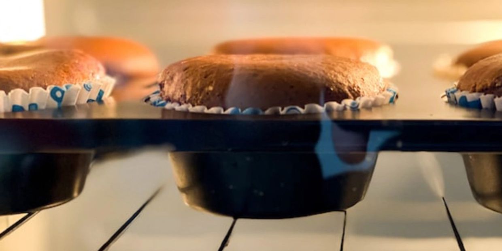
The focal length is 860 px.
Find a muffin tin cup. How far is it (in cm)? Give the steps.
Position in the image: (272, 181)
Endpoints: (177, 183), (368, 181)
Size in pixels = √((368 − 177)² + (183 − 181)²) = 191 px
Real size ≈ 6.4 cm
Depth = focal length × real size / size in pixels = 860 × 6.4 / 191 = 28.8 cm
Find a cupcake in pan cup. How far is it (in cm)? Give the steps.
Position in the image: (271, 84)
Endpoints: (159, 84), (392, 86)
Size in pixels = √((392 − 159)² + (86 − 84)²) = 233 px
Real size ≈ 7.3 cm
Depth = focal length × real size / size in pixels = 860 × 7.3 / 233 = 26.9 cm
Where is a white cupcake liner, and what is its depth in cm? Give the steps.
Position in the image: (278, 110)
Endpoints: (145, 102), (396, 98)
Size in pixels = √((396 − 145)² + (102 − 98)²) = 251 px
Real size ≈ 7.9 cm
Depth = focal length × real size / size in pixels = 860 × 7.9 / 251 = 27.1 cm
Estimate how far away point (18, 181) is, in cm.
29.9
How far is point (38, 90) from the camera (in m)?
0.288
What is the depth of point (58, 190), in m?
0.311
